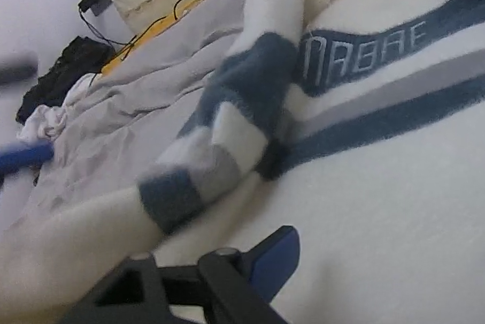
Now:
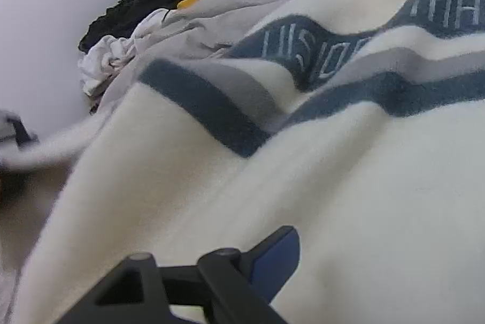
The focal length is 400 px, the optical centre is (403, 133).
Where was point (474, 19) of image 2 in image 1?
[341, 70]
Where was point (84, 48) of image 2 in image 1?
[20, 119]
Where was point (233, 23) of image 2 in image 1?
[148, 88]
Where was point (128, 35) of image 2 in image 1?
[59, 103]
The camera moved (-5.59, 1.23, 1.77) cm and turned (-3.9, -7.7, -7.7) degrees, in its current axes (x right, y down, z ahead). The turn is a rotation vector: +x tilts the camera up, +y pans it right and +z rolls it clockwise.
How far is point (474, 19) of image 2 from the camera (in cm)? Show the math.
Same point in image 1: (341, 70)
Lens distortion: too large to triangulate
Depth by eye: about 31.1 cm
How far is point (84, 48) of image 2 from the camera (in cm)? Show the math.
Same point in image 1: (20, 119)
Lens distortion: too large to triangulate
Depth by eye: about 94.5 cm
